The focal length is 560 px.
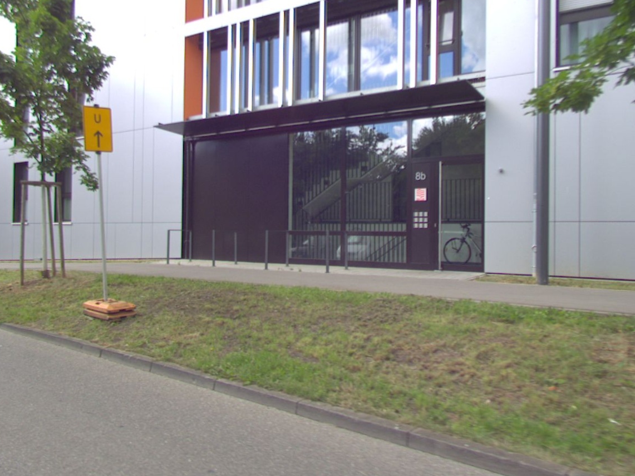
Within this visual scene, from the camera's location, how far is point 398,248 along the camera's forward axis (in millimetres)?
15115

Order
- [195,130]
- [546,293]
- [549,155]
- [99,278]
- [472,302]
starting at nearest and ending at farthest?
[472,302]
[546,293]
[549,155]
[99,278]
[195,130]

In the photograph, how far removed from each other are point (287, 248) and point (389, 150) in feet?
12.1

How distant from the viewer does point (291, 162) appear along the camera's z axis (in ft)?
46.6

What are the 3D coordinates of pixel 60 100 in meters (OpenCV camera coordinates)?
(-4.75, -2.46, 10.02)

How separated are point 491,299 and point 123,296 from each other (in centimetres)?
532

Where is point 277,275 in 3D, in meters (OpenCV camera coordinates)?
(-0.73, 0.65, 10.04)

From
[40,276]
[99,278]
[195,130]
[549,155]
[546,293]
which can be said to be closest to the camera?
[546,293]

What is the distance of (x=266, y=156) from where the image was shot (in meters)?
14.2

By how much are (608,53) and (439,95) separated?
679 cm

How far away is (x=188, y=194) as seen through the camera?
1570 cm

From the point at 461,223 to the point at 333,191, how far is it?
3.60 metres

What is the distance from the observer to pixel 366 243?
51.6 feet

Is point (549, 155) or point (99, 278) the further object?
point (99, 278)

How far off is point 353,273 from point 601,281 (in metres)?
4.14

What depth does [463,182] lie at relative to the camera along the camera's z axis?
16.1 m

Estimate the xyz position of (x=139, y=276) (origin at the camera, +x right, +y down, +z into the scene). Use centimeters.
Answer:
(-335, 71, 1035)

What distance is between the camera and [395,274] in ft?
33.7

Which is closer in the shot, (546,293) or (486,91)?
(546,293)

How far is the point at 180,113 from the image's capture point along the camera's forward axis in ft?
51.7

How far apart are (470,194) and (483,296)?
9.16 metres

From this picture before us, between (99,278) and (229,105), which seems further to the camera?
(229,105)

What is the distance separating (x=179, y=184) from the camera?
51.7 feet
